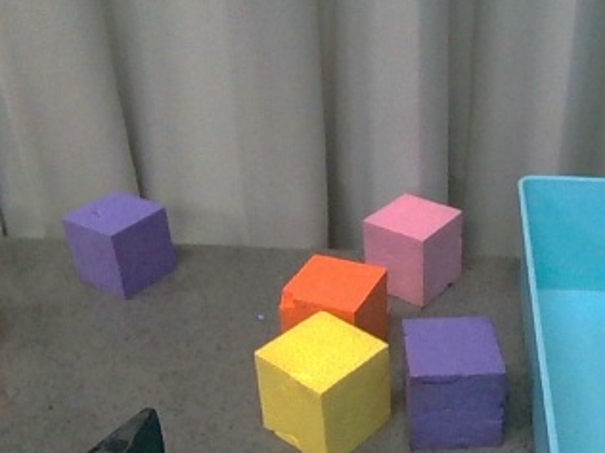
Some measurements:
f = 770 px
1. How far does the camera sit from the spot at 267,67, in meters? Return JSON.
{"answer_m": 0.64}
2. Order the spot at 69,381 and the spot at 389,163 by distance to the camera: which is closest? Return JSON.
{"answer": "spot at 69,381"}
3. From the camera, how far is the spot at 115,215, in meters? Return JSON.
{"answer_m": 0.66}
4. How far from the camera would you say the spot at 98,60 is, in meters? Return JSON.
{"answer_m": 0.68}
